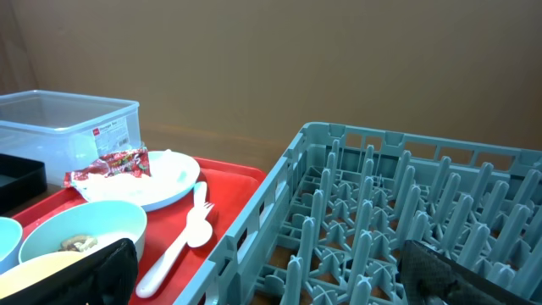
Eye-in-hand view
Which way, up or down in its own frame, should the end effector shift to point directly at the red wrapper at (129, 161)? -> down
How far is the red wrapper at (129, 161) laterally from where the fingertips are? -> left by 22.8 centimeters
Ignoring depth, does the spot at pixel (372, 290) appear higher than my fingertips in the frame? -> no
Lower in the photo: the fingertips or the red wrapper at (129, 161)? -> the fingertips
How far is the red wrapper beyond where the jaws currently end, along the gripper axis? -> 32.4 centimeters
